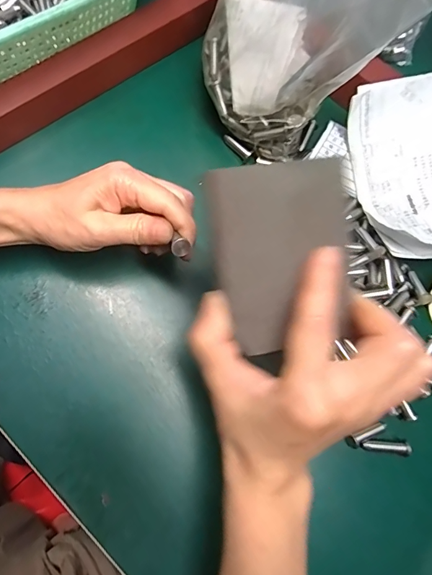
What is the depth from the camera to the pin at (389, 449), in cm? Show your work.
Edge pixels: (360, 442), (412, 450)
True size across the view ≈ 3.6 cm
Apparent size = √((412 − 360)² + (450 − 442)²) = 53 px
Focal length ≈ 380 px
Distance = focal length × true size ÷ apparent size = 380 × 3.6 ÷ 53 = 25.8 cm
